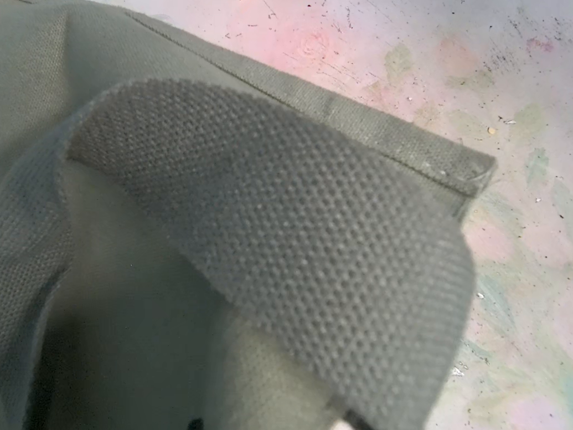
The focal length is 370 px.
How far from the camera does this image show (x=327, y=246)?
0.06 metres

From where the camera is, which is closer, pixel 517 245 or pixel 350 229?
pixel 350 229

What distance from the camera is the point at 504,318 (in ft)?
1.21

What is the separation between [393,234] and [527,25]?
20.46 inches

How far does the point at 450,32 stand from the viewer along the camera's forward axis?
0.45 metres

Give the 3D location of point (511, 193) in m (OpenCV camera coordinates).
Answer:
(0.206, -0.019, 0.406)

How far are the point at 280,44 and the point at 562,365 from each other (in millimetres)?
376

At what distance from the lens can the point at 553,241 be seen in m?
0.40

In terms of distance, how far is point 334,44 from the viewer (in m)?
0.42

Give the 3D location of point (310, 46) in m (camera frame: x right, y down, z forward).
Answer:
(0.021, -0.170, 0.416)

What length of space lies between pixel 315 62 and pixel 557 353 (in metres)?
0.33

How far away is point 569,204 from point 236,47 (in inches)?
13.95

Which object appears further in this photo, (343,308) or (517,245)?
(517,245)

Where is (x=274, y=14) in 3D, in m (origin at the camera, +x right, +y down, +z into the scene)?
(-0.017, -0.209, 0.420)

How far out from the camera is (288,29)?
0.42 m

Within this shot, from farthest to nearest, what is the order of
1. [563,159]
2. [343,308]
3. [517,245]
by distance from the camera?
[563,159]
[517,245]
[343,308]

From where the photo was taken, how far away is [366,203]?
0.06 m

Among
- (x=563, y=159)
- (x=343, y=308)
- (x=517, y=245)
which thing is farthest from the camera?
(x=563, y=159)

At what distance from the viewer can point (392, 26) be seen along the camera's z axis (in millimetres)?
443

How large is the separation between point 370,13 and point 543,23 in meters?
0.19

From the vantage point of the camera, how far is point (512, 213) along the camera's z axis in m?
0.40

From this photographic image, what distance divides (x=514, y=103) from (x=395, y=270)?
44.9cm
